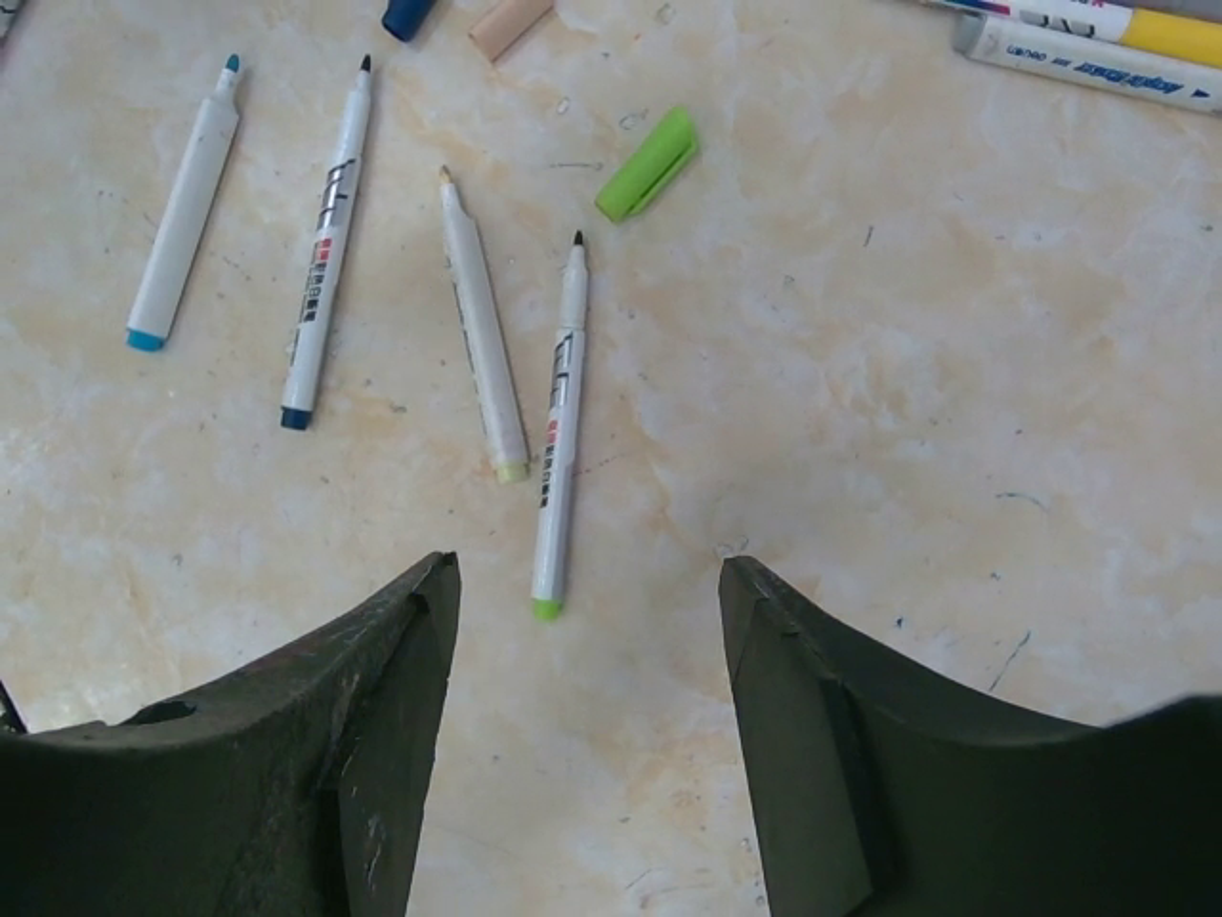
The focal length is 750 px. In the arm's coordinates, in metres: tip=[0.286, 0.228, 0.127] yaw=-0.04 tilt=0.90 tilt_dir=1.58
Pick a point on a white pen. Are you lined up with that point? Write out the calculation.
White pen: pixel (346, 172)
Spot straight below the gripper: (615, 529)
Offset right in the image ≈ -0.095 m
Offset up in the image ≈ 0.125 m
Image right, in the arm's axes = (cos(yaw), sin(yaw)) = (cos(-0.04), sin(-0.04)) = (0.999, -0.040)
Image up, in the arm's axes = (-sin(yaw), cos(yaw)) = (0.040, 0.999)
Move = offset right · image right + offset up · image up = -0.095 · (0.999, -0.040) + 0.125 · (0.040, 0.999) = (-0.090, 0.129) m
New position = tip + move = (0.286, 0.228) + (-0.090, 0.129) = (0.196, 0.357) m
Length of the move = √((-0.090)² + 0.129²) = 0.157 m
Lined up (within 0.02 m)? 0.157 ≥ 0.02, so no
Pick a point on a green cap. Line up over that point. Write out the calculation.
Green cap: pixel (673, 144)
Spot straight below the gripper: (615, 529)
Offset right in the image ≈ 0.020 m
Offset up in the image ≈ 0.131 m
Image right, in the arm's axes = (cos(yaw), sin(yaw)) = (cos(-0.04), sin(-0.04)) = (0.999, -0.040)
Image up, in the arm's axes = (-sin(yaw), cos(yaw)) = (0.040, 0.999)
Move = offset right · image right + offset up · image up = 0.020 · (0.999, -0.040) + 0.131 · (0.040, 0.999) = (0.025, 0.130) m
New position = tip + move = (0.286, 0.228) + (0.025, 0.130) = (0.311, 0.358) m
Length of the move = √(0.025² + 0.130²) = 0.132 m
Lined up before the move (within 0.02 m)? 0.132 ≥ 0.02, so no
